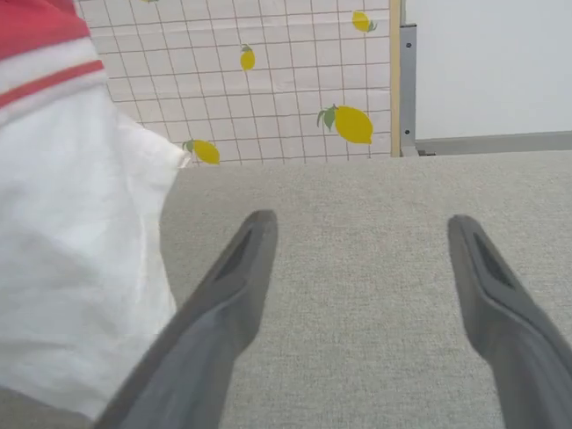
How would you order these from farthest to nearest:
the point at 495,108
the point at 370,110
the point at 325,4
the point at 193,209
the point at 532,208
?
the point at 495,108 → the point at 370,110 → the point at 325,4 → the point at 193,209 → the point at 532,208

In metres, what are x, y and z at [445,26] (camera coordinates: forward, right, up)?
(0.929, 0.365, 0.430)

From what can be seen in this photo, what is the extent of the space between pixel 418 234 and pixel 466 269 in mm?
224

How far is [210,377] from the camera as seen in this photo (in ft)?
0.24

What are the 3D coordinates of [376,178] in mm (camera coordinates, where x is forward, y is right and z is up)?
(387, 84, 32)

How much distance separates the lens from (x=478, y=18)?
908 mm

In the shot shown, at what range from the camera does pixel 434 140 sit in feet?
3.56

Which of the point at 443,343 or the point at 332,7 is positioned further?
the point at 332,7

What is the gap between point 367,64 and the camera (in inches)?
32.87

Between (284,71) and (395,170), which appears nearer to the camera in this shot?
(395,170)

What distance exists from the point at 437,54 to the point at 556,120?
0.36 metres

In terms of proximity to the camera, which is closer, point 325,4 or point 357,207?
point 357,207

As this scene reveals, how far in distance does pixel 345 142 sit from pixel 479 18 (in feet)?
1.38

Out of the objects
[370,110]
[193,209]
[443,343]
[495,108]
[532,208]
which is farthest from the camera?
[495,108]

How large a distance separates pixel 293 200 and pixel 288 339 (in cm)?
14.9

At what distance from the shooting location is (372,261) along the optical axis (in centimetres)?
28.5

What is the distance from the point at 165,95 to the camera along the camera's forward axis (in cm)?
93.3

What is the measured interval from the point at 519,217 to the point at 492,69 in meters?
0.81

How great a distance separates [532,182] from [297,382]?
0.869 feet

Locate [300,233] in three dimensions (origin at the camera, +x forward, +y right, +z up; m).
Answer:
(0.326, 0.012, -0.014)

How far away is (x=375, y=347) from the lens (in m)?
0.23

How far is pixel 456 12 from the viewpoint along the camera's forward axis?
0.91m

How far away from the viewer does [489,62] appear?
3.138ft
